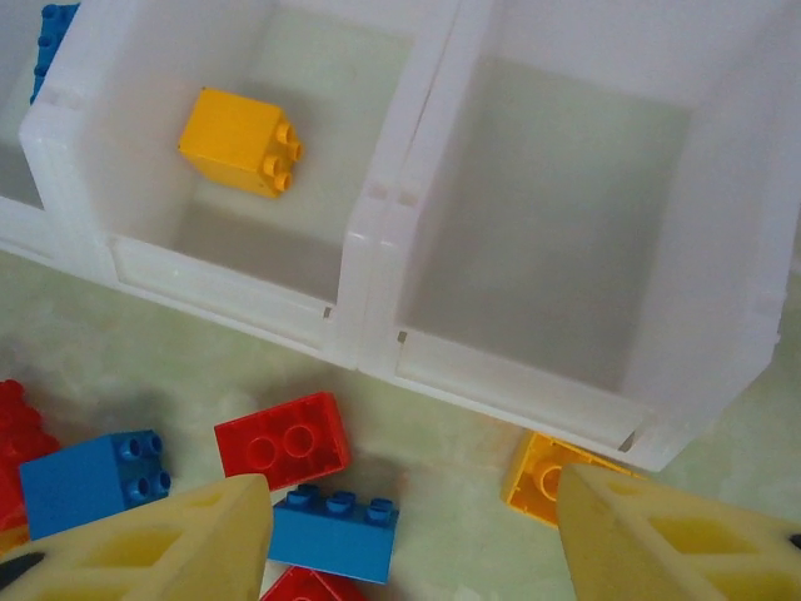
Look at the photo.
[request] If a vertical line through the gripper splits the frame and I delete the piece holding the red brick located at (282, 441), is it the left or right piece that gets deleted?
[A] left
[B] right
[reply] A
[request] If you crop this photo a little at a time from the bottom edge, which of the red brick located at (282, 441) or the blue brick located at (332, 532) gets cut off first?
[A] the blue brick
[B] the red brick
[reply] A
